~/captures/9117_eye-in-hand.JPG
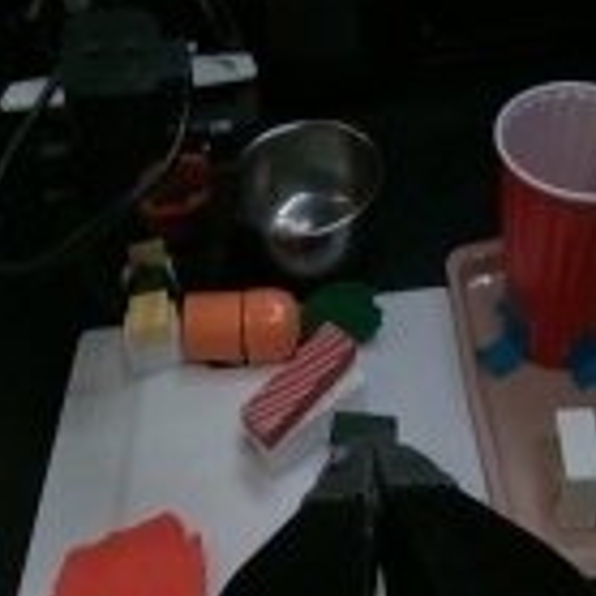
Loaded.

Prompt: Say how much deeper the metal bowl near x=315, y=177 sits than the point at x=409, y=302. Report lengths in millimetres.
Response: 76

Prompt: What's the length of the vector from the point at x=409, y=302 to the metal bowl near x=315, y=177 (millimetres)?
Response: 124

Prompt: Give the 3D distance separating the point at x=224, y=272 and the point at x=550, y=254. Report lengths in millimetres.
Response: 247

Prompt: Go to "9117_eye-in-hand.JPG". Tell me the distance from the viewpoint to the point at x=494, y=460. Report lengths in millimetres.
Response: 370

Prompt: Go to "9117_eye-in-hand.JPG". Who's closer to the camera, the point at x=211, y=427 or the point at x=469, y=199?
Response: point at x=211, y=427

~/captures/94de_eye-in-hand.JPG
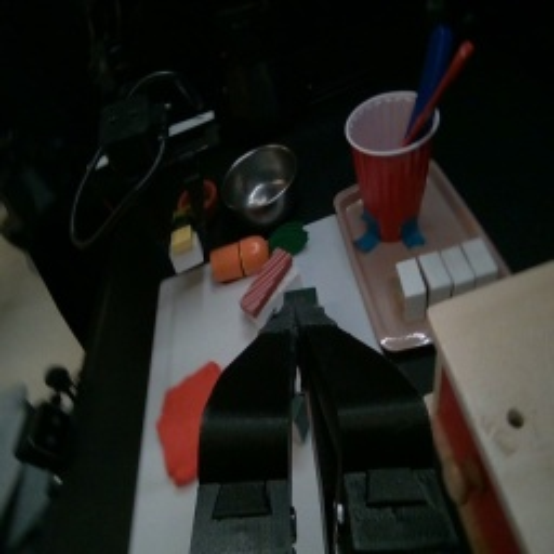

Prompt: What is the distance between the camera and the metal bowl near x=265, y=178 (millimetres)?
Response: 542

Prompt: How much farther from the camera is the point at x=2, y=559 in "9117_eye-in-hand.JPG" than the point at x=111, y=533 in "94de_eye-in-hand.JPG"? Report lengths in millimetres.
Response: 65

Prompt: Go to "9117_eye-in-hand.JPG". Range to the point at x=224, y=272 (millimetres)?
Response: 518

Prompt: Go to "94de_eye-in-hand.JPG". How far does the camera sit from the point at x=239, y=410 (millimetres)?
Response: 76

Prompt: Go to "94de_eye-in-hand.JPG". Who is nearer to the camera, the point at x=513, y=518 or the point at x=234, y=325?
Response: point at x=513, y=518

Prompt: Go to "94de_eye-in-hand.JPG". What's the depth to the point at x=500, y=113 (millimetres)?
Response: 507

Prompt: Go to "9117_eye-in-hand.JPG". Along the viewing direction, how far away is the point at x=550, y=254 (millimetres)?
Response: 364

